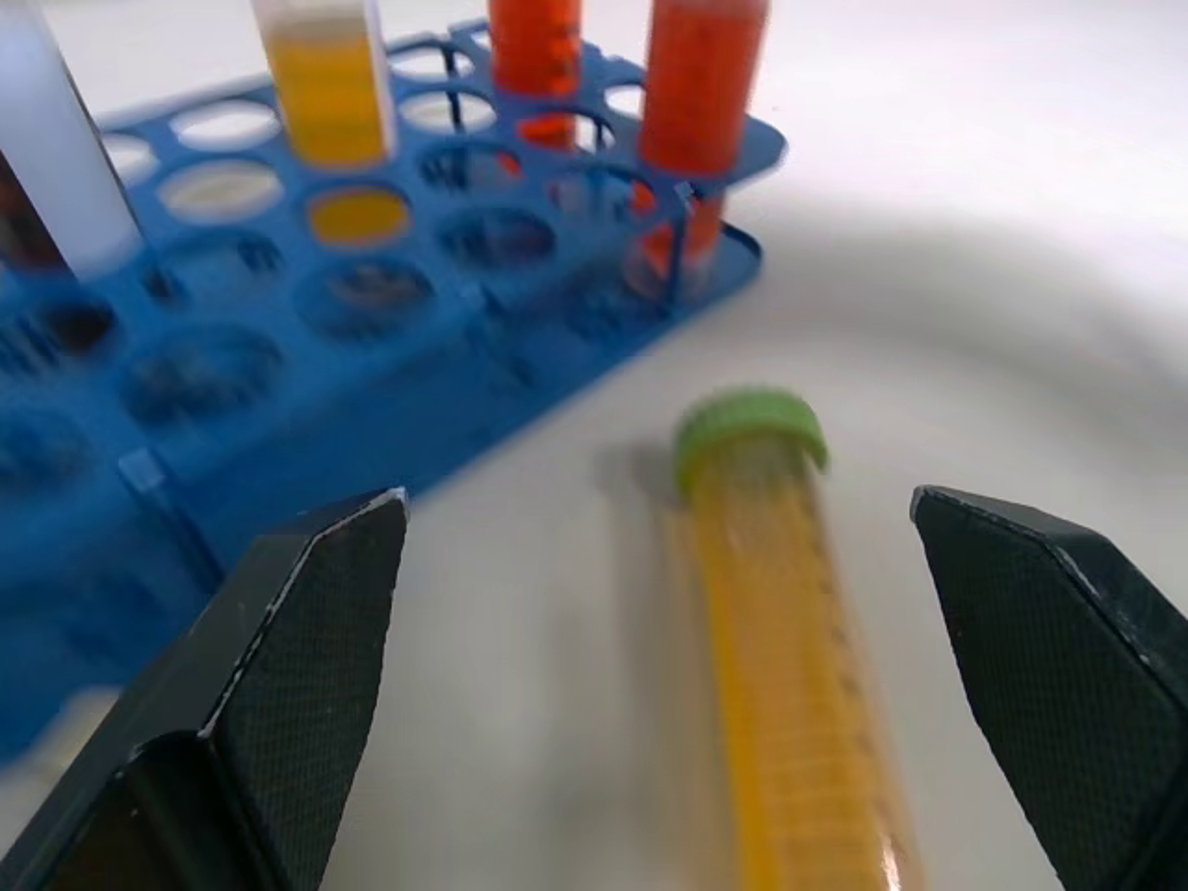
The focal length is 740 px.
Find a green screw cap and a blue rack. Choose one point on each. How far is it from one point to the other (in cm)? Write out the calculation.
Green screw cap: pixel (756, 409), depth ~ 15.7 cm
Blue rack: pixel (299, 409), depth ~ 13.3 cm
Offset in the image plane ~ 8.8 cm
Depth offset = 15.7 - 13.3 = 2.4 cm
Distance = sqrt(offset in the image plane**2 + depth offset**2) = sqrt(8.8**2 + 2.4**2) = 9.1 cm
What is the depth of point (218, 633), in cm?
6.2
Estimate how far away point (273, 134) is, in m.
0.197
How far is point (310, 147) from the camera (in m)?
0.189
